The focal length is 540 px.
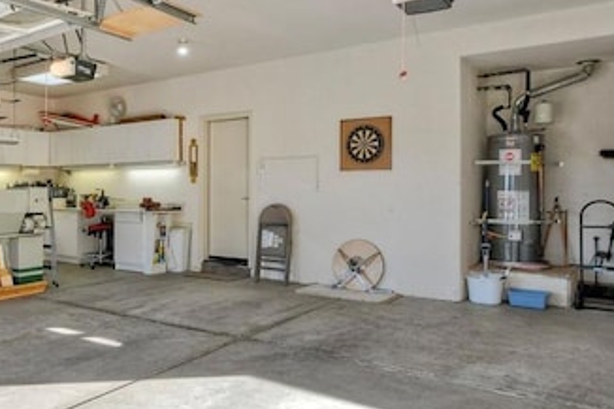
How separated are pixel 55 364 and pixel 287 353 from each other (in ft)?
5.69

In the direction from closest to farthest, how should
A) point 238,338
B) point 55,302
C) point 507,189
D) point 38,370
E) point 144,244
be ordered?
point 38,370
point 238,338
point 55,302
point 507,189
point 144,244

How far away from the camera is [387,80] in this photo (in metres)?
6.82

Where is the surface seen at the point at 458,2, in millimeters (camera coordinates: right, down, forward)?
(1392, -1929, 5457)

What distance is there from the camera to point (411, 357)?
14.2 ft

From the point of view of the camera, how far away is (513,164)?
6.72 metres

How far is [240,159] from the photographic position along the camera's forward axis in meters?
8.18

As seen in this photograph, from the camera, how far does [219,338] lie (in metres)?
4.57

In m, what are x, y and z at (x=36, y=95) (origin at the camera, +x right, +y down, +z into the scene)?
(-4.92, -2.00, 9.13)

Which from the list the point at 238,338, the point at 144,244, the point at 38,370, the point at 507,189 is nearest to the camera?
the point at 38,370

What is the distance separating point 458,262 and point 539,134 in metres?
1.91

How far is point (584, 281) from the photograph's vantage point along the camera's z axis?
7.14 meters

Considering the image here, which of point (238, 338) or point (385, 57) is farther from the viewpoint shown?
point (385, 57)

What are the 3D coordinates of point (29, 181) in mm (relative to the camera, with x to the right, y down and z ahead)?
(-5156, -418, 9315)

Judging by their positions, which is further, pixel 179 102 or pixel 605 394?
pixel 179 102

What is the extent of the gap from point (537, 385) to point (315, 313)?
2.28 m

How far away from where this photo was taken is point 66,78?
15.4ft

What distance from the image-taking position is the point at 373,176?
6.94 metres

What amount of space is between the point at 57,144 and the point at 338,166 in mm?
5337

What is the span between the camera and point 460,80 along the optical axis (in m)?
6.45

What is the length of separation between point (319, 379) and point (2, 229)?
4255 mm

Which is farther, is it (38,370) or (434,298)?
(434,298)

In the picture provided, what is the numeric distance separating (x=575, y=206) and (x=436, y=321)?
281 cm
